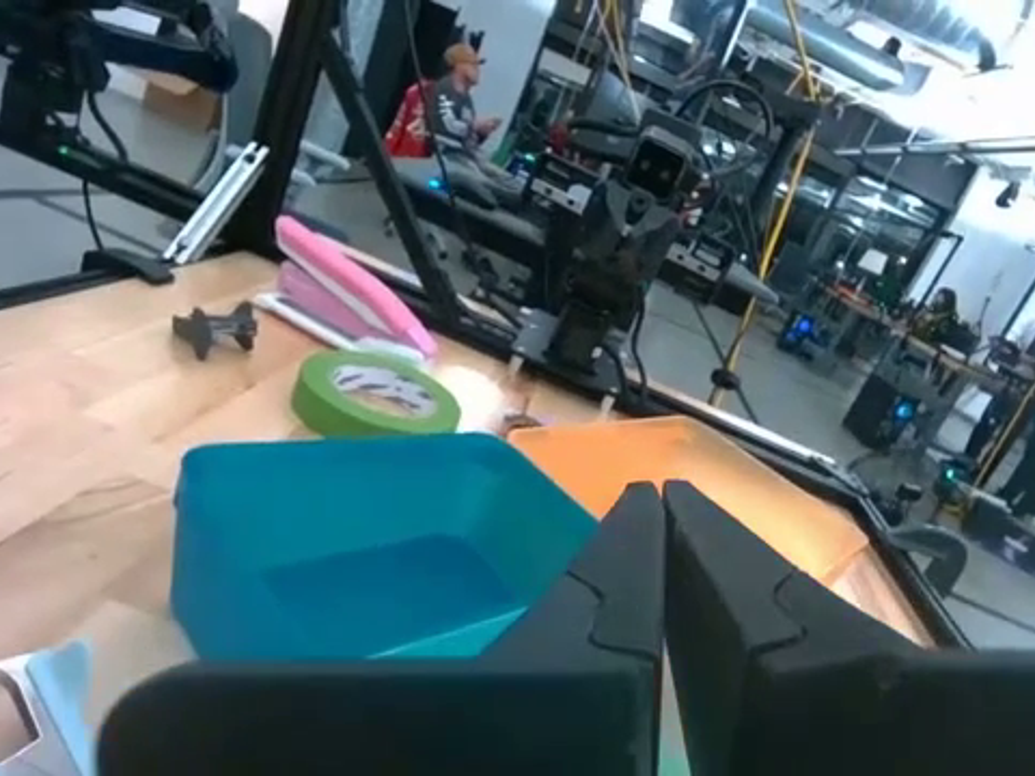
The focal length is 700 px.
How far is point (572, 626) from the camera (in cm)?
6.2
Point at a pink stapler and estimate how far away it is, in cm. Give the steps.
Pixel: (330, 298)
Edges: (282, 265), (437, 351)
Size in pixels = √((437 − 282)² + (351 − 265)²) = 177 px
True size ≈ 15.6 cm
Distance from the camera = focal length × true size / size in pixels = 700 × 15.6 / 177 = 61.7 cm
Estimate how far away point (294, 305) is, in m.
0.610
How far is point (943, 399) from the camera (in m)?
4.123
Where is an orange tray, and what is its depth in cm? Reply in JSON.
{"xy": [598, 455], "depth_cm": 53.4}
